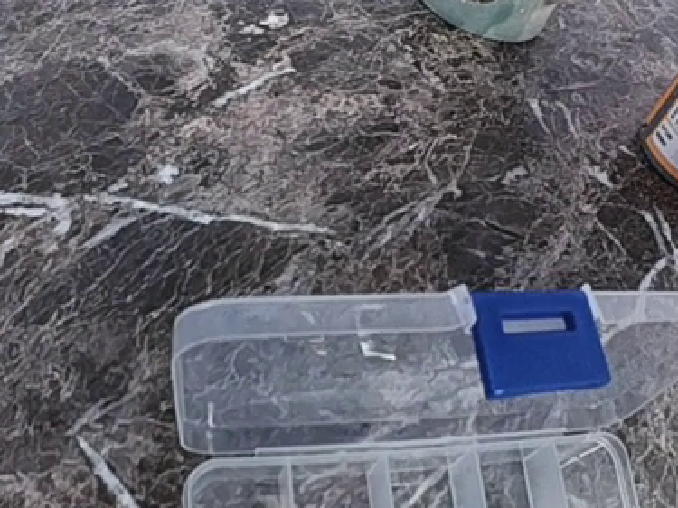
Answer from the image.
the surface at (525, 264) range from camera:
22.3 cm
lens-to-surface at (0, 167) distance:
20.5 cm
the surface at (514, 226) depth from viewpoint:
23.2 cm
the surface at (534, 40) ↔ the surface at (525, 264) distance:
15.6 cm
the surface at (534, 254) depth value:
22.6 cm
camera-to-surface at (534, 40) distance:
31.5 cm
